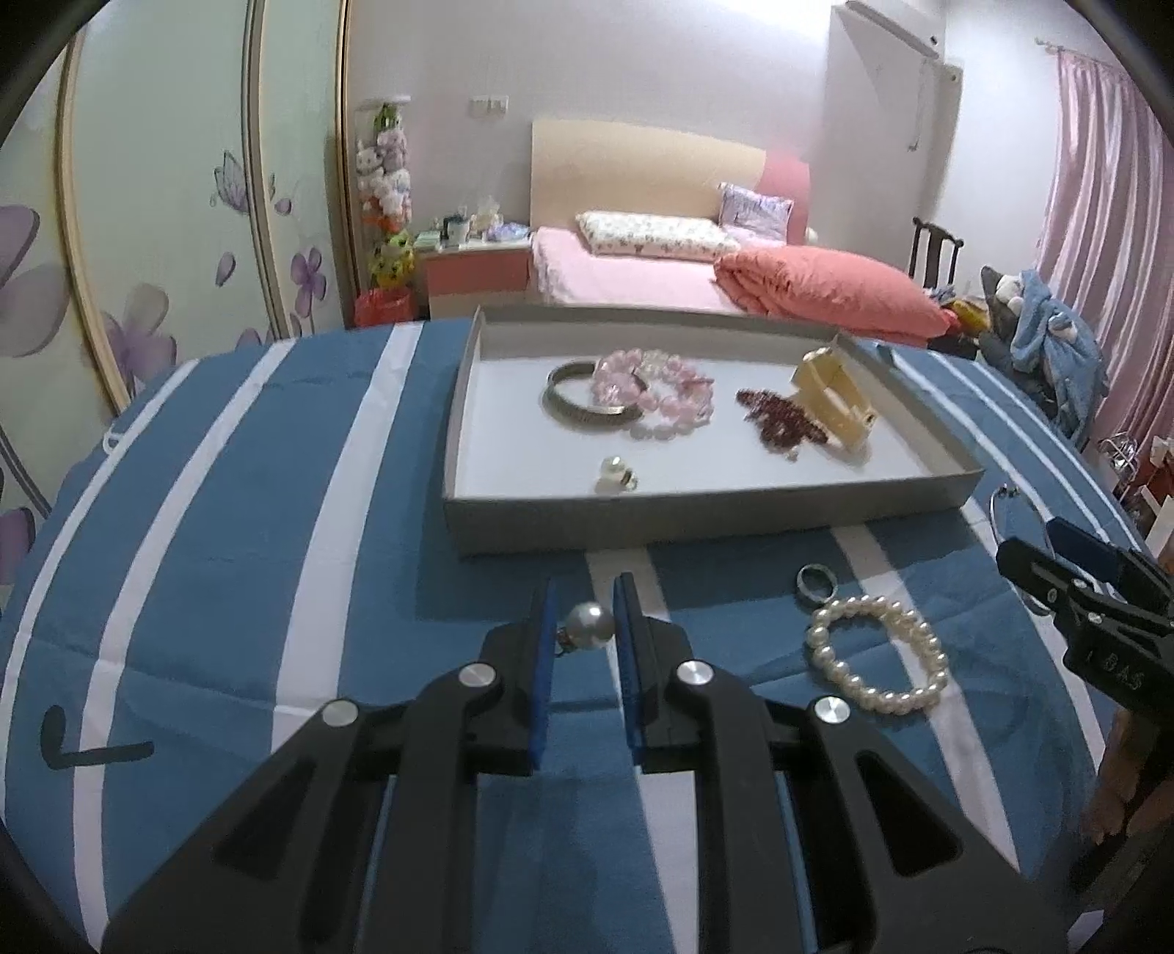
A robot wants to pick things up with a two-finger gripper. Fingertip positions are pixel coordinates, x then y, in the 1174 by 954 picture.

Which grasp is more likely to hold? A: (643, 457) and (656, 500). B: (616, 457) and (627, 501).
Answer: B

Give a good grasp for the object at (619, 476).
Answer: [[595, 496], [634, 459]]

